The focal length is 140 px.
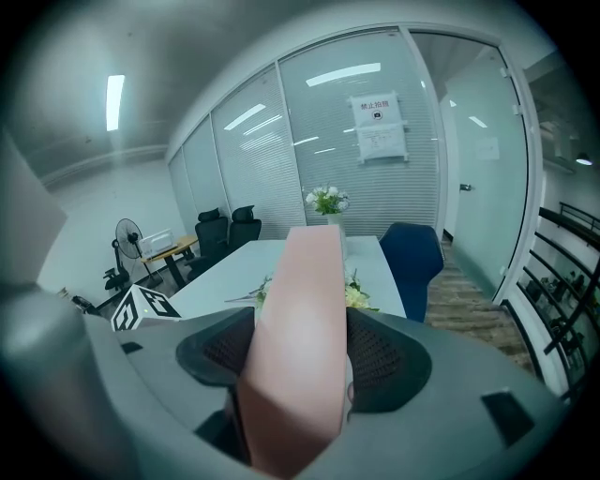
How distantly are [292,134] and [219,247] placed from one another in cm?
141.6

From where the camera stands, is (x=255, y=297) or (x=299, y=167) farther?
(x=299, y=167)

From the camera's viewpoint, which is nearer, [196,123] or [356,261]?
[356,261]

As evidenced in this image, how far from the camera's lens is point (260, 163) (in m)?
1.312

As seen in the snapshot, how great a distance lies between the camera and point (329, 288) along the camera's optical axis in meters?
0.095

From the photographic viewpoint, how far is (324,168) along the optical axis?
105.5 cm

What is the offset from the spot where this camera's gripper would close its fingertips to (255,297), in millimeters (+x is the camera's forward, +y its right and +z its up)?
(392, -152, -166)

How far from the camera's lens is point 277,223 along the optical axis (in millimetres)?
1497

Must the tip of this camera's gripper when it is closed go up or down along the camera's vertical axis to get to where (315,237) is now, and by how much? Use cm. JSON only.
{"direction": "up", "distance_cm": 5.5}

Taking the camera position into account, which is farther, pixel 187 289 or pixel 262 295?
pixel 187 289

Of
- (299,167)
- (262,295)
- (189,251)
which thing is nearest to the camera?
(262,295)

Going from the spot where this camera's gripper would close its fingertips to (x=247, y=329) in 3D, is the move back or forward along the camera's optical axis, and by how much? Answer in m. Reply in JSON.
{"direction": "back", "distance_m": 0.029}

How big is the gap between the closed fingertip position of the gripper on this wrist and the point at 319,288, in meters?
0.031

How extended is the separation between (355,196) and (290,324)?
1125mm

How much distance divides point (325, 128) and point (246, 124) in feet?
2.886

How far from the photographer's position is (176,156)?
210.8 cm

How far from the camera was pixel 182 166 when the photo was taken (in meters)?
2.107

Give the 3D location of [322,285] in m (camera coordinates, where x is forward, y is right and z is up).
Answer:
(0.097, 0.017, -0.033)

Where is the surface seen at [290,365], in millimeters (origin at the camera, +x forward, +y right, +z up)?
(62, -4, -69)

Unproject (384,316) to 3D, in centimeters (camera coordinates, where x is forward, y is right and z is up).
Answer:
(6.5, 4.8, -4.3)

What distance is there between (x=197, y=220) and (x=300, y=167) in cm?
242.1

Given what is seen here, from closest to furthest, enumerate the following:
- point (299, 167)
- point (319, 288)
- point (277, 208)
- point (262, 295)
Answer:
point (319, 288) → point (262, 295) → point (299, 167) → point (277, 208)

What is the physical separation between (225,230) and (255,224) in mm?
801

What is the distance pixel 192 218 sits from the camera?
100.63 inches

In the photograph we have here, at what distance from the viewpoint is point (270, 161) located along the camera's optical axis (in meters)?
1.251

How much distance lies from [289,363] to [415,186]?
1.197 meters

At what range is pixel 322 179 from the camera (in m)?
1.105
